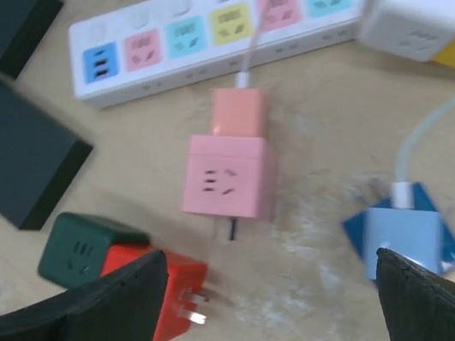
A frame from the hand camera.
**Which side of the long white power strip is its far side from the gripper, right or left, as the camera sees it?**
Left

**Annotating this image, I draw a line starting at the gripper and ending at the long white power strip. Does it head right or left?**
Left

